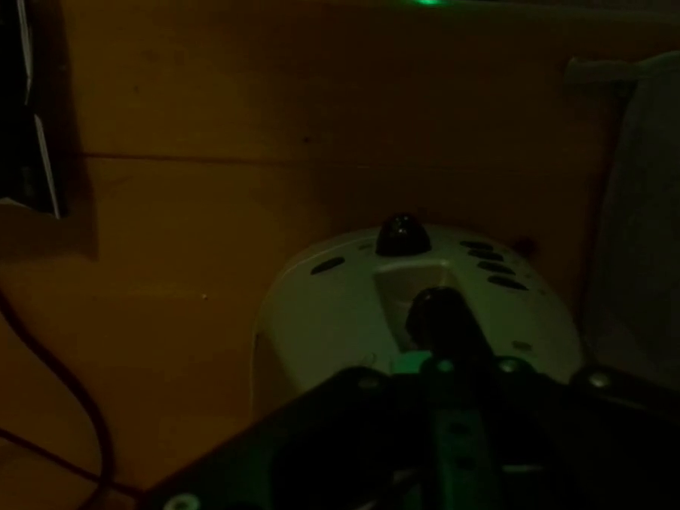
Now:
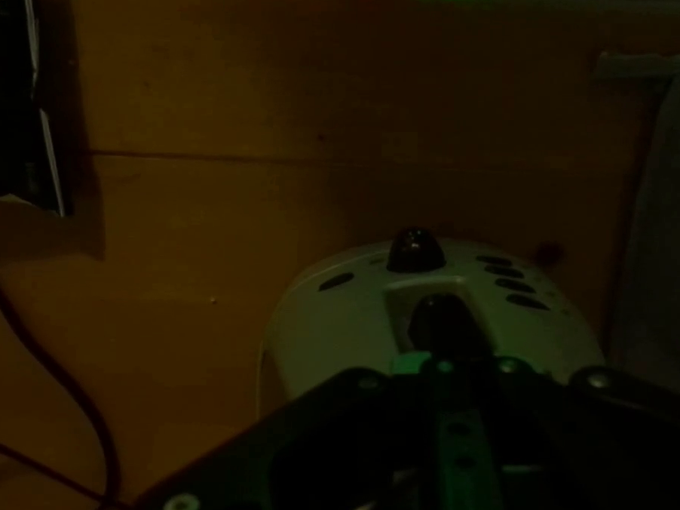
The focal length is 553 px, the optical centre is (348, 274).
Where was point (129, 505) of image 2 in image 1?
[125, 487]
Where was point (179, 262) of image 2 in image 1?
[170, 260]
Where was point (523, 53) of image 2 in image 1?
[497, 60]
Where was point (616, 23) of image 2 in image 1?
[584, 30]
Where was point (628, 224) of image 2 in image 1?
[596, 220]
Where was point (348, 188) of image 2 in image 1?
[333, 188]
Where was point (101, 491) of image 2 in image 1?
[97, 473]
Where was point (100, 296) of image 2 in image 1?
[94, 293]
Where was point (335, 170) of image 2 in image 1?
[320, 171]
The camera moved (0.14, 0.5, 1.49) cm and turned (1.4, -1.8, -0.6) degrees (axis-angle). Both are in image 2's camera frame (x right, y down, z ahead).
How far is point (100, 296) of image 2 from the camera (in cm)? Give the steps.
Match in image 1: (94, 293)
Lens distortion: small
Corrected for the turn = (94, 293) rotated by (-1.4, 1.8, 0.6) degrees = (114, 304)
Disparity in x = 114 − 100 = 14 px
Pixels from centre = 114 − 348 = -234 px
Depth = (focal length × move right − pixels from centre × move ahead) / disparity = (553 × 0.14 − (-234) × 1.49) / 14 = (77.42 − (-348.66)) / 14 = 426.08 / 14 = 30.4 cm
